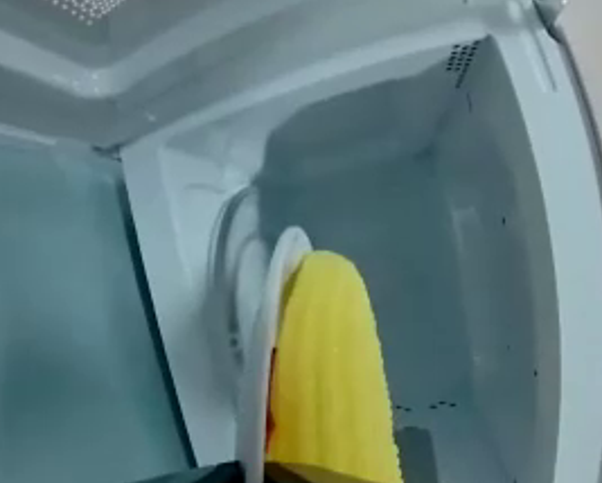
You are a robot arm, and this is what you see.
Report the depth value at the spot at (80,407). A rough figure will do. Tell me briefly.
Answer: Approximately 0.13 m.
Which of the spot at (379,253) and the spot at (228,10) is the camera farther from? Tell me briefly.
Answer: Looks like the spot at (379,253).
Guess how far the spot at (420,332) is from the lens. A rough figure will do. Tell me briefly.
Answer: I'd say 0.38 m.
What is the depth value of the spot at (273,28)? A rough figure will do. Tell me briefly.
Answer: That's 0.13 m.
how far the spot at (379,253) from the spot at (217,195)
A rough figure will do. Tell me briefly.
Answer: Close to 0.22 m.
